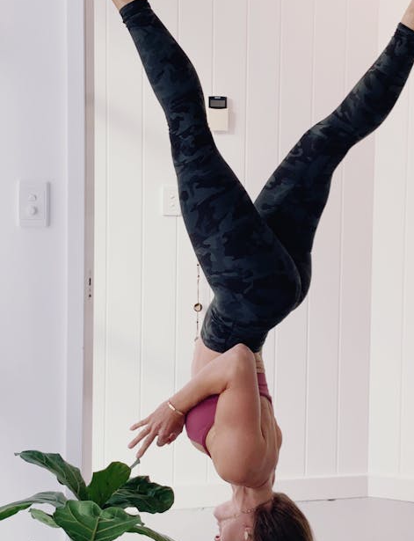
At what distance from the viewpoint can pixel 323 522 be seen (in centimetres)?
278

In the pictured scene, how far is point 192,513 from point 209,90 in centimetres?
121

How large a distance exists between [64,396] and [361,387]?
37.3 inches

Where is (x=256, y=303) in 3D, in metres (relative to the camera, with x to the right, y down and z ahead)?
(0.12, 0.08, 2.21)

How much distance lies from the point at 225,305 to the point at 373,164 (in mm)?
777

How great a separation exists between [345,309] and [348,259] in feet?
0.50

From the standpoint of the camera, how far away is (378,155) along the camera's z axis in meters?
2.84

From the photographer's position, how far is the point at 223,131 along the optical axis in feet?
8.42

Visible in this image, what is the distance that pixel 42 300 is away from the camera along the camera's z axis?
2.29m

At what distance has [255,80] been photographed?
2.58 m

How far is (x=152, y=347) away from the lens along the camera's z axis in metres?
2.95

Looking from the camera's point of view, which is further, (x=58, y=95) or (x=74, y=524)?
(x=58, y=95)

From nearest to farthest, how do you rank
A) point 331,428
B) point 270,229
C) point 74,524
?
point 74,524
point 270,229
point 331,428

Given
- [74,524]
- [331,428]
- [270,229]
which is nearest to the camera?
[74,524]

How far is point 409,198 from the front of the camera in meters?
2.80

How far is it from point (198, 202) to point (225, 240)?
0.36 ft

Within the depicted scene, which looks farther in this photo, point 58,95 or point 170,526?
point 170,526

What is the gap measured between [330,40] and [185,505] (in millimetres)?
1384

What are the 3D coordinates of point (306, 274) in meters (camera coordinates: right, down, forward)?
(0.25, 0.01, 2.33)

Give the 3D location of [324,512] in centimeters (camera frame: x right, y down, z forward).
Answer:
(35, 72, 278)

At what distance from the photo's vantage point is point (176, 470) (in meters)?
2.72

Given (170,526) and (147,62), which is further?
(170,526)

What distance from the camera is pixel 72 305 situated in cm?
227
